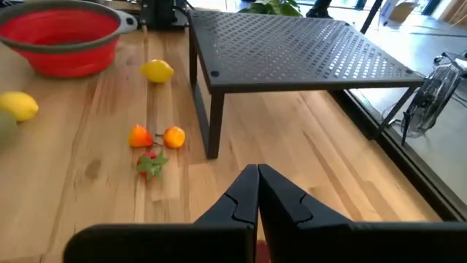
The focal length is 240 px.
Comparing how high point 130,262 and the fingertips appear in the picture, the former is lower.
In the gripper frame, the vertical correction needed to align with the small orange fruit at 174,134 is 3 inches down.
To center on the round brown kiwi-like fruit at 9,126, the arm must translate left.
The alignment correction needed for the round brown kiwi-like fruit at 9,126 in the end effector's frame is 12 inches to the left and 2 inches down.
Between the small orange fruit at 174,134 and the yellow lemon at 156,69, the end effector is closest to the small orange fruit.
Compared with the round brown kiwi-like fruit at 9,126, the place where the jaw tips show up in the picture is lower.
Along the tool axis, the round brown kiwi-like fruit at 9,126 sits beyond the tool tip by 8 inches.
